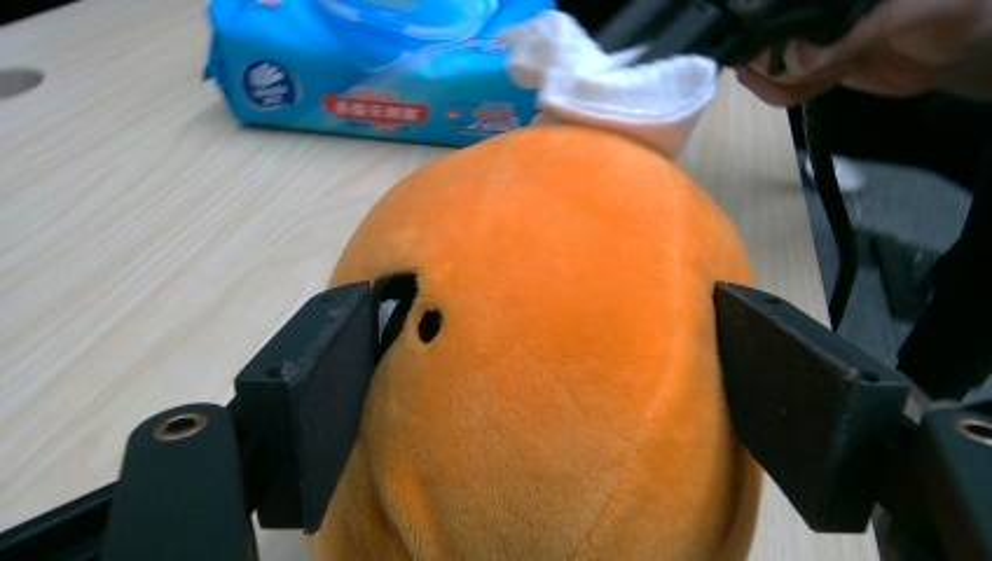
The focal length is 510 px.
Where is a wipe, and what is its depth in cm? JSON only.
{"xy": [614, 75], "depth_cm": 12.1}
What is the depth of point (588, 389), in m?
0.08
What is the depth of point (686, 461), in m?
0.08
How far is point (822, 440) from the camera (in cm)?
6.6
